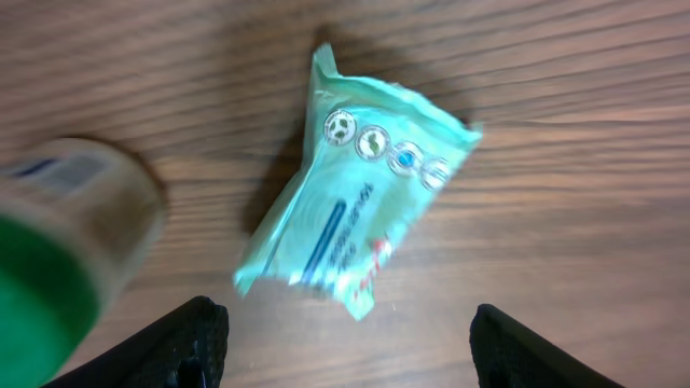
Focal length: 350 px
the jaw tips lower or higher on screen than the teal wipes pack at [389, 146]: Lower.
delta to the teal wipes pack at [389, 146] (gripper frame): Right by 0.02 meters, up by 0.03 meters and forward by 0.07 meters.
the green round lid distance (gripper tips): 0.09 meters.
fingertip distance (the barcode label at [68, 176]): 0.12 meters.
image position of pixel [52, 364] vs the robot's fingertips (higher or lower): Lower.
